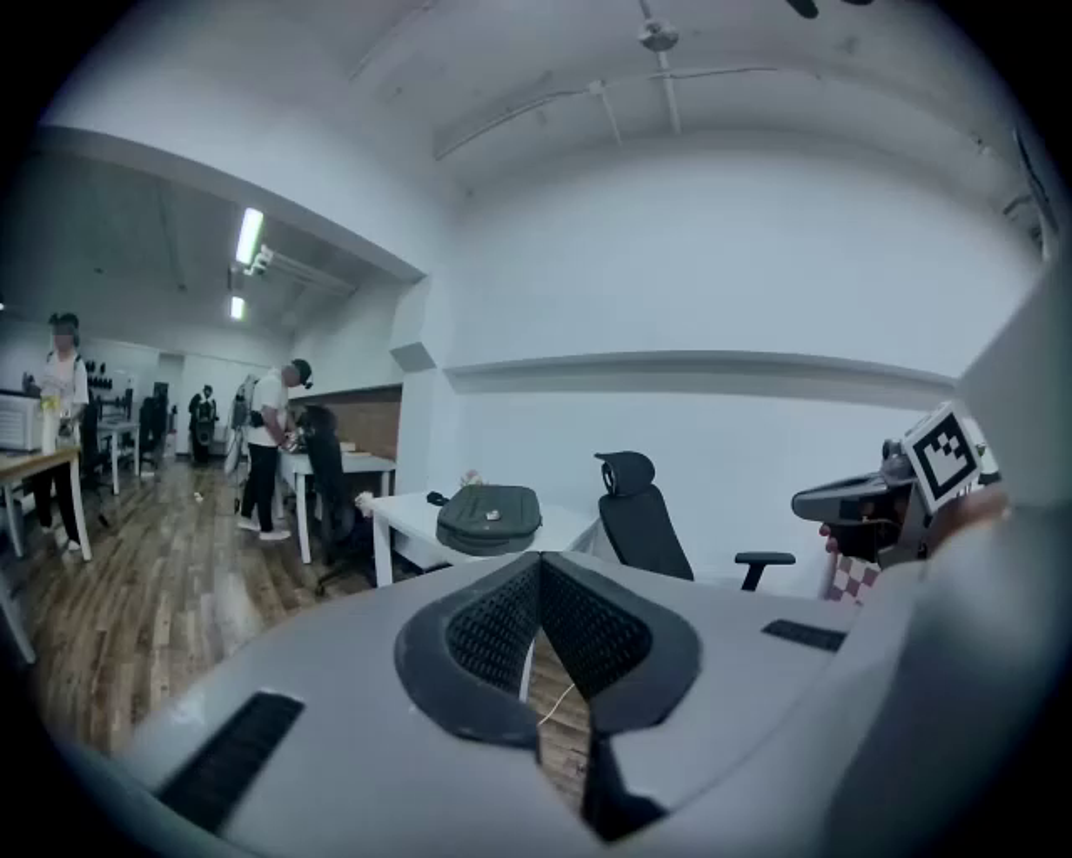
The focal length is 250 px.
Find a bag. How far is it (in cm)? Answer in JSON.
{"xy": [466, 532], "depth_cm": 61.6}
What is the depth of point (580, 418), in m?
1.296
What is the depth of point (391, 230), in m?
1.201
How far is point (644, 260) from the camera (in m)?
1.030
